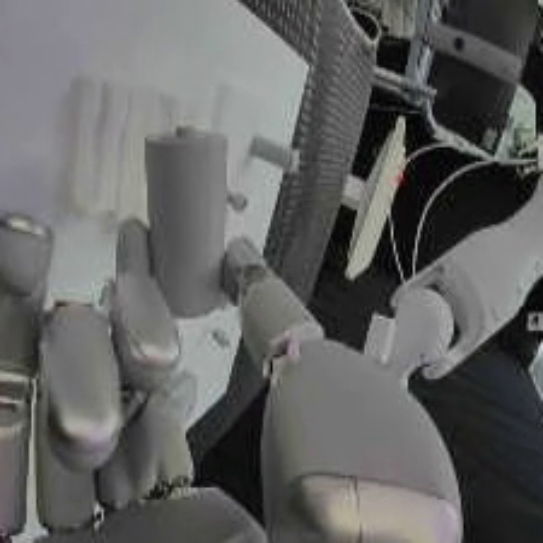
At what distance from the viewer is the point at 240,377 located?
540 millimetres

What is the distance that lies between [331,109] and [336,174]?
0.545ft

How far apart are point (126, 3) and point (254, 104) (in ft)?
0.491

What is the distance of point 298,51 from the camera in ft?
1.070

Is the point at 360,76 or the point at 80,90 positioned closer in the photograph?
the point at 80,90

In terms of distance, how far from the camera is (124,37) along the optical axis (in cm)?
14.0

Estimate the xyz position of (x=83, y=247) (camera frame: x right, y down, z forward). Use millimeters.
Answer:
(-105, -12, 160)

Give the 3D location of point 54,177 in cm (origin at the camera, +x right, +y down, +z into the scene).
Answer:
(-10.3, -3.9, 13.0)

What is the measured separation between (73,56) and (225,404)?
0.483m

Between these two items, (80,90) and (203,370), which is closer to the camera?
(80,90)

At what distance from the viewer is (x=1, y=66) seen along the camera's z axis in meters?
0.090

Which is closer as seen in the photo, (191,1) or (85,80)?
(85,80)

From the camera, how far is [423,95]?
3.500 ft

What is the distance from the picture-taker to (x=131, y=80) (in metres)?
0.154

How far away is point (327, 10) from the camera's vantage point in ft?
1.171

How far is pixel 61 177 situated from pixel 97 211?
31mm

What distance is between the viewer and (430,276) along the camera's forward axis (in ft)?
1.409

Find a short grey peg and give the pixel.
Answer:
[187,218]
